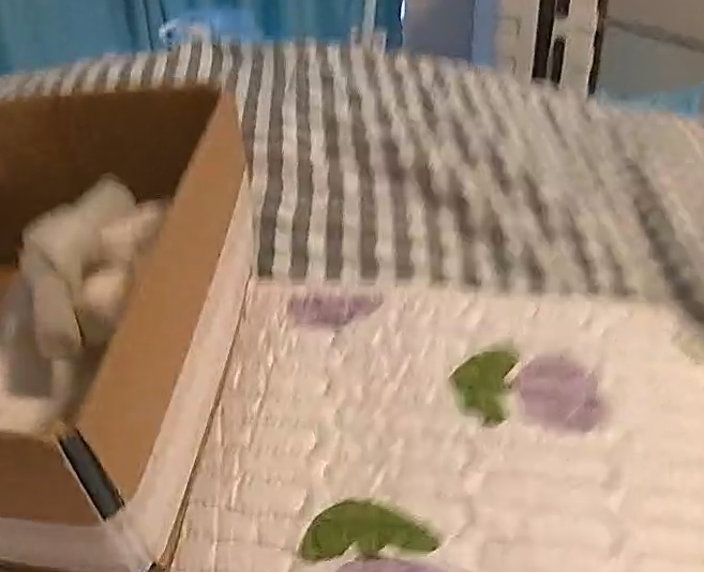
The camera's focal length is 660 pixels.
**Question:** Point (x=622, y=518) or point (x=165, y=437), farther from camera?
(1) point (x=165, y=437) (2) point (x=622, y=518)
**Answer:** 2

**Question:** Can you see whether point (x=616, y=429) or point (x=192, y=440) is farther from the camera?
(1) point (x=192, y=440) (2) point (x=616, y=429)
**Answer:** 2

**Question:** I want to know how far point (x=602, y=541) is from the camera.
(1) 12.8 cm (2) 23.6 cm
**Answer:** 2

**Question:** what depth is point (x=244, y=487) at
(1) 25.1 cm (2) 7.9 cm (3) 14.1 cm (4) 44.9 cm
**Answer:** 1

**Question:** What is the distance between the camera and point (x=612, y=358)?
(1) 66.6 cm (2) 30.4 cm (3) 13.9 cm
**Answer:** 2

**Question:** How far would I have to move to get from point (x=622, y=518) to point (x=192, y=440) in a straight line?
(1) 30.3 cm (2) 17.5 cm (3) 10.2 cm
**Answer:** 2

